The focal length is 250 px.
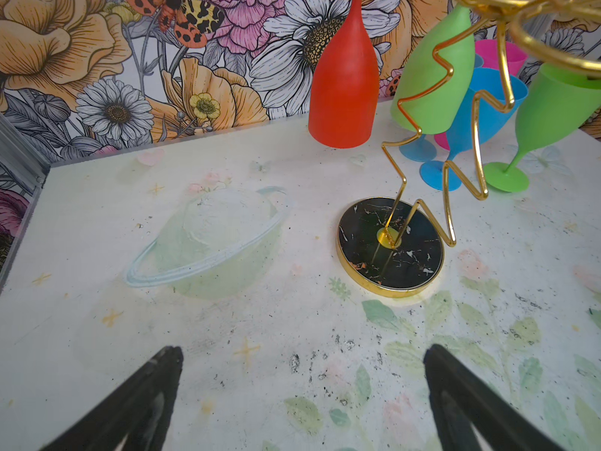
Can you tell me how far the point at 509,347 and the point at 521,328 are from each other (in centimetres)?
3.3

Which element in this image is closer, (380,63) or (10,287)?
(10,287)

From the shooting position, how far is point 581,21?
56.0cm

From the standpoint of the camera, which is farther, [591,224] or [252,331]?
[591,224]

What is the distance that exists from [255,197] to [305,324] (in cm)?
22.5

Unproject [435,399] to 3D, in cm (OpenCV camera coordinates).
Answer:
(4.9, 5.8, 9.3)

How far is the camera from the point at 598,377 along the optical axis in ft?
0.956

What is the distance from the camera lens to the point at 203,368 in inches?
11.92

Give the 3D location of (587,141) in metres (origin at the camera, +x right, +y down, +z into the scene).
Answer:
(0.611, -0.166, 0.526)

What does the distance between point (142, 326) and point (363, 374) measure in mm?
280

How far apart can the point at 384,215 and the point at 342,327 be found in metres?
0.175

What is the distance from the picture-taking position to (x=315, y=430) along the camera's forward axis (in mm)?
270

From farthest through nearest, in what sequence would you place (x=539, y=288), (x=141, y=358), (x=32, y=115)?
(x=32, y=115) → (x=539, y=288) → (x=141, y=358)

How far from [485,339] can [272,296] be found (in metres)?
0.273

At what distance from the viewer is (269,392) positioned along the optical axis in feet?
0.946

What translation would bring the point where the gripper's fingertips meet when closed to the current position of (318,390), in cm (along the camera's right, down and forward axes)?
(2.0, 12.4, 19.3)

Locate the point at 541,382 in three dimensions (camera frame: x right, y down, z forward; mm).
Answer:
(272, 165, 289)

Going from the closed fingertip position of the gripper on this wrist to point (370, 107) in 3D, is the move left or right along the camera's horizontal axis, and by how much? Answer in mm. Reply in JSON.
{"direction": "right", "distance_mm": 77}

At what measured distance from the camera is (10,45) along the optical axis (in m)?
0.393

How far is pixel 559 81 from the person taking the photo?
1.016 feet

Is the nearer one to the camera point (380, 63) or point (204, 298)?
point (204, 298)

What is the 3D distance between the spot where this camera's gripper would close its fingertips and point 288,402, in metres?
0.230

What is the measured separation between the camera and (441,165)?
0.487 m

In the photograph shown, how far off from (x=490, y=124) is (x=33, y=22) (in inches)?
27.38

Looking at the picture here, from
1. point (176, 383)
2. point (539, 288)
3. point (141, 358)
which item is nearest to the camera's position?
point (176, 383)

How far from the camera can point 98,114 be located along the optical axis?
19.73 inches

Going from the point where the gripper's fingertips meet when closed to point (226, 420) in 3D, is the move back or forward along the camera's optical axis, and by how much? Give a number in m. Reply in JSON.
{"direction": "forward", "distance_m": 0.180}
